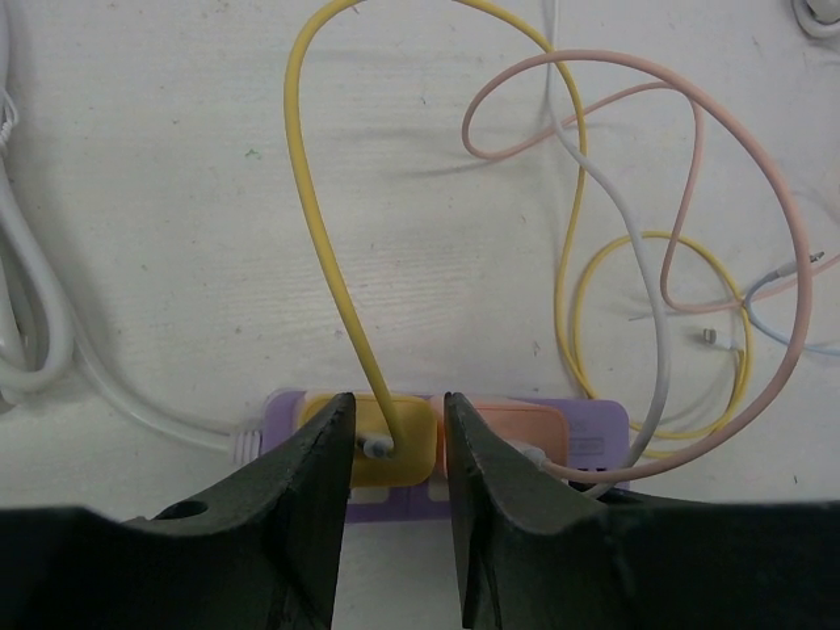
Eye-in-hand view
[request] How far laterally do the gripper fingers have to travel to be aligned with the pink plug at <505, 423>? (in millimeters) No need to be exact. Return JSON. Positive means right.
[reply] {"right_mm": 33}
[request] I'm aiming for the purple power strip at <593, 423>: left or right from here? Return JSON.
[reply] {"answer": "right"}
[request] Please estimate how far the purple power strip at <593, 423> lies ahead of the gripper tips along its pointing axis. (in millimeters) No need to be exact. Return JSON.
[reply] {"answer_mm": 35}
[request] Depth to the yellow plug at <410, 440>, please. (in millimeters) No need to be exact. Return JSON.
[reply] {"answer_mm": 156}
